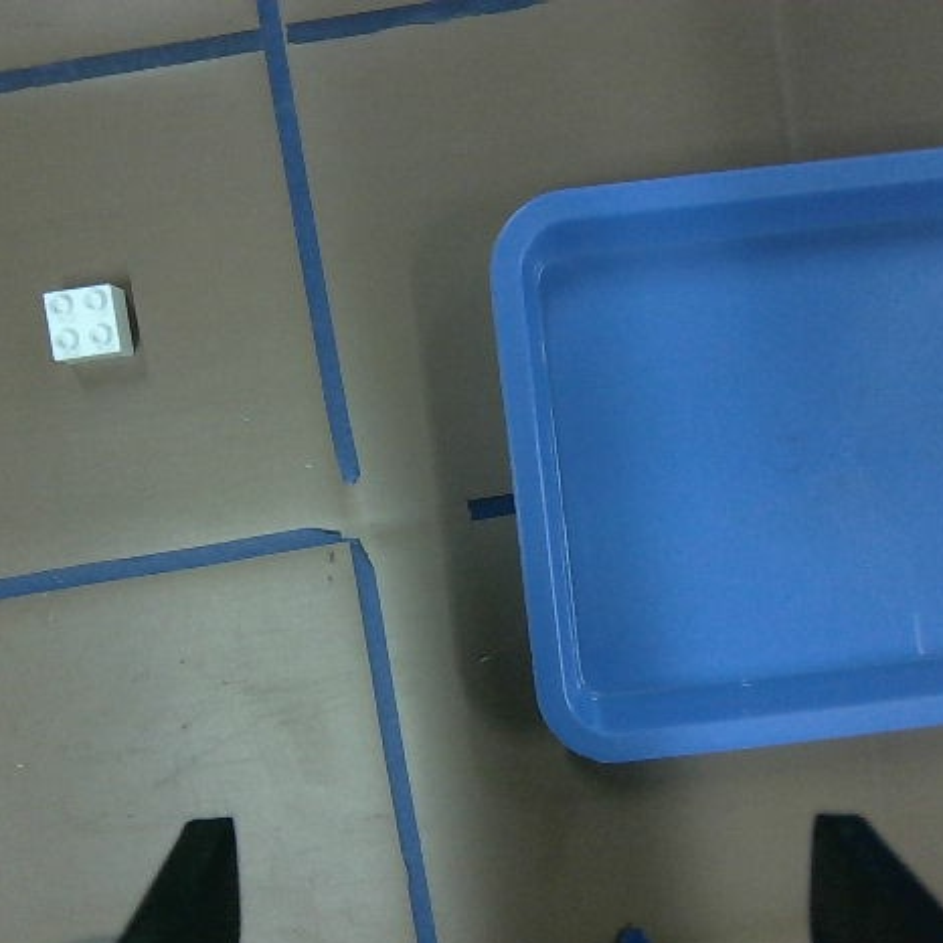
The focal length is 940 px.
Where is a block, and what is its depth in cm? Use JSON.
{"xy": [88, 320], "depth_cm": 43.9}
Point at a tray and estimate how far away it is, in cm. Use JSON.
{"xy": [814, 448], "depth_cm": 46.0}
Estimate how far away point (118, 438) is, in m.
0.460
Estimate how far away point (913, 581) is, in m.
0.464
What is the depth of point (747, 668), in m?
0.467
